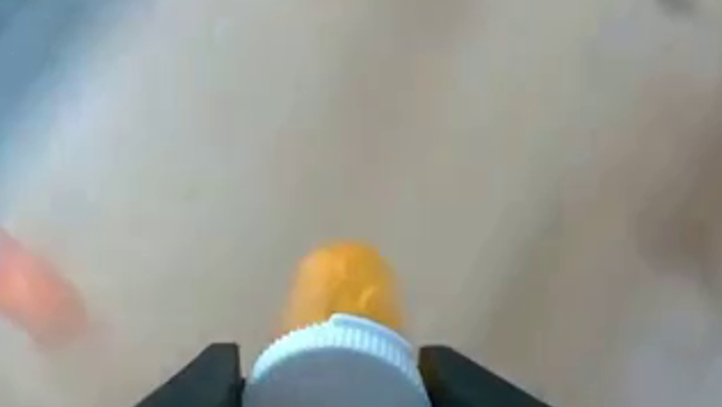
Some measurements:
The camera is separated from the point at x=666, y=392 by thirty-six centimetres.
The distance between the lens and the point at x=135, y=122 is twenty-nine centimetres.
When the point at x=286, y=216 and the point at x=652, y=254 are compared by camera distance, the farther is the point at x=652, y=254.
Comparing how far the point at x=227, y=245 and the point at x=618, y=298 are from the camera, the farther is the point at x=618, y=298.
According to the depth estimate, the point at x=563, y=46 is twenty-eight centimetres from the camera.
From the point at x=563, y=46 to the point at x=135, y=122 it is sixteen centimetres.
